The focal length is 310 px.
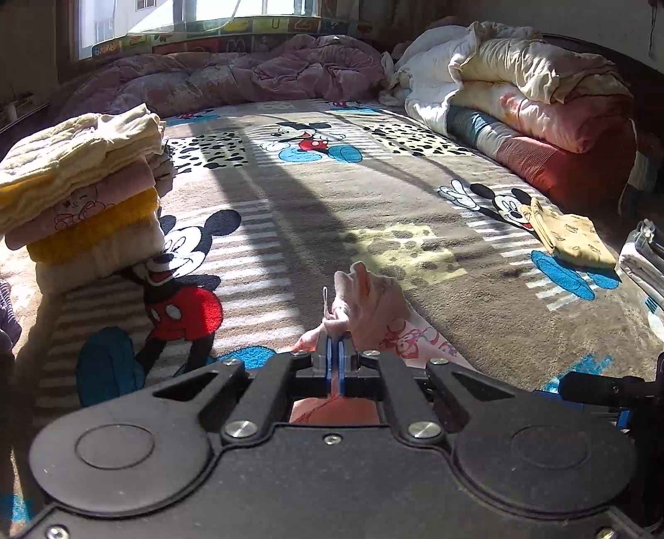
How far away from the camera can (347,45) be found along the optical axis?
1.18m

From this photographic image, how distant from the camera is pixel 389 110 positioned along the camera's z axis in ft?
3.52

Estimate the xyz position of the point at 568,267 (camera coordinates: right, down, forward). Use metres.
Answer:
(0.382, 0.001, 0.398)

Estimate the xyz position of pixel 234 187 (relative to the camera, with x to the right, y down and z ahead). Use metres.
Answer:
(-0.169, -0.137, 0.498)

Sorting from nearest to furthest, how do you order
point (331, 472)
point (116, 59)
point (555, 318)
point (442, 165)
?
point (331, 472) < point (555, 318) < point (442, 165) < point (116, 59)

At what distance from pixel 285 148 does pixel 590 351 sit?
2.292 feet

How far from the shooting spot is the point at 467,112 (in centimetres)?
78.8

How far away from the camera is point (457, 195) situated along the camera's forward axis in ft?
1.77

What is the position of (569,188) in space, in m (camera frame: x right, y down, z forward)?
(0.554, -0.184, 0.553)

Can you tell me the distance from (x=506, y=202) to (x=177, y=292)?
1.951 feet

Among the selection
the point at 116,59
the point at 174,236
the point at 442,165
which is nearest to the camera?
the point at 174,236

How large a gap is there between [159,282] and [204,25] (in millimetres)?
1451

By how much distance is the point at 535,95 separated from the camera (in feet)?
1.81

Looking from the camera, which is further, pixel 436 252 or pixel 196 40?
pixel 196 40

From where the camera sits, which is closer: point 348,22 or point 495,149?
point 495,149

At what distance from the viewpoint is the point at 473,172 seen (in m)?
0.64

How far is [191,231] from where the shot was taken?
1.308 feet

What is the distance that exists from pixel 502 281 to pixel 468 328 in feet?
0.36

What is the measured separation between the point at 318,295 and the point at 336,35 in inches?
56.87

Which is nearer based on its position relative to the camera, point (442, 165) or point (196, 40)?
point (442, 165)

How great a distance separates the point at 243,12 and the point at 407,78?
0.89 m

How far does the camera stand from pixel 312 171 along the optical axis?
22.35 inches

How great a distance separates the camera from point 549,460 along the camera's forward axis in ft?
0.14
